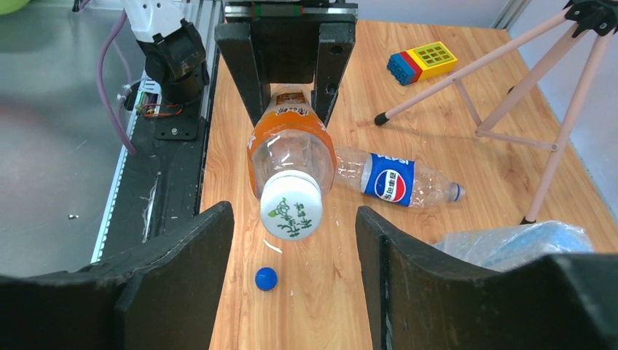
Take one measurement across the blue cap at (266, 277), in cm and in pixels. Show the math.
Physical size ≈ 3.0 cm
Opposite edges: (266, 267), (266, 290)
Size in the image = 290 − 267 = 23 px
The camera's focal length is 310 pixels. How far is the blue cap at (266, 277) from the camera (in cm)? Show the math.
Depth = focal length × physical size / size in the image = 310 × 3.0 / 23 = 40.4 cm
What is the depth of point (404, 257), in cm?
8.2
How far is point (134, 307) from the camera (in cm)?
6.7
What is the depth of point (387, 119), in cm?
57.5
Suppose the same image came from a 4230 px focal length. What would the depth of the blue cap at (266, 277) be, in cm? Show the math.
Depth = focal length × physical size / size in the image = 4230 × 3.0 / 23 = 551.7 cm
